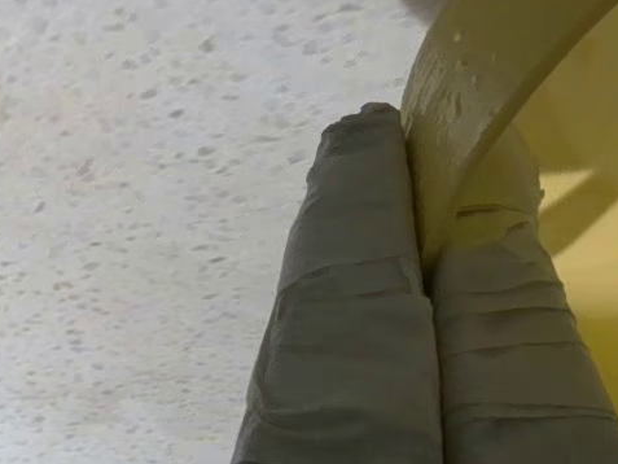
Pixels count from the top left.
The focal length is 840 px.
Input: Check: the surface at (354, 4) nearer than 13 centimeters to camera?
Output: no
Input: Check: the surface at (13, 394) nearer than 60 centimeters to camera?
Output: yes
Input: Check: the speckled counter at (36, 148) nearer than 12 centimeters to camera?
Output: no
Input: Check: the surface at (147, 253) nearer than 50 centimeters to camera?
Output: yes
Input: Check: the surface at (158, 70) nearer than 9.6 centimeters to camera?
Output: no
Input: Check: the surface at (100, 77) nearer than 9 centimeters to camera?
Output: no
